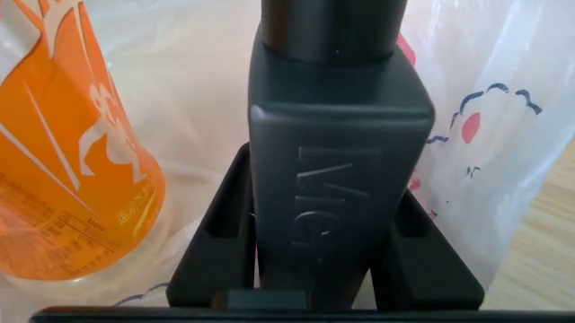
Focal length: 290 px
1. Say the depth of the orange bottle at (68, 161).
That's 8.7cm.
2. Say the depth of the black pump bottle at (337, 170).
That's 6.4cm.
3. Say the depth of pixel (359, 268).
That's 8.8cm.
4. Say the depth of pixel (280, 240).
That's 7.9cm.
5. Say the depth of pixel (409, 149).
That's 6.0cm.
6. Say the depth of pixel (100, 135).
That's 9.4cm.
